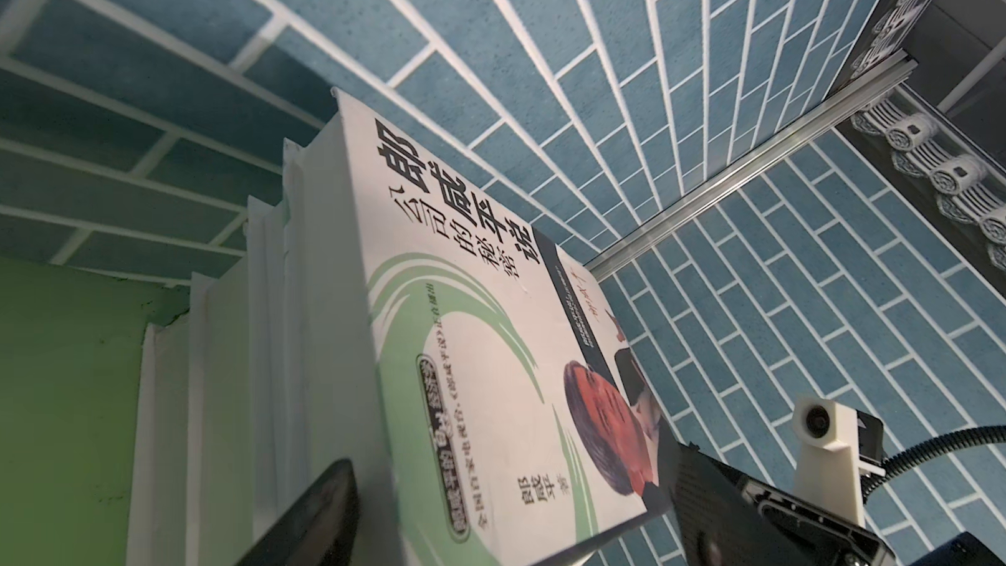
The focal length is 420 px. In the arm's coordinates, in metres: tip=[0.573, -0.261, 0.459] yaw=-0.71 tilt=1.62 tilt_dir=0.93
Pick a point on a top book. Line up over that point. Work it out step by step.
Top book: pixel (480, 394)
Spot straight below the gripper: (444, 520)
Gap right in the image ≈ 0.004 m
Gap up in the image ≈ 0.041 m
Image right, in the arm's axes = (cos(yaw), sin(yaw)) = (cos(-0.71), sin(-0.71)) = (0.758, -0.652)
Image up, in the arm's axes = (-sin(yaw), cos(yaw)) = (0.652, 0.758)
Move = gap right × image right + gap up × image up = 0.004 × (0.758, -0.652) + 0.041 × (0.652, 0.758) = (0.030, 0.028) m
Target = tip + move = (0.573, -0.261) + (0.030, 0.028) = (0.603, -0.233) m
Distance to move = √(0.030² + 0.028²) = 0.041 m
Lined up before moving (within 0.02 m)? 0.041 ≥ 0.02, so no
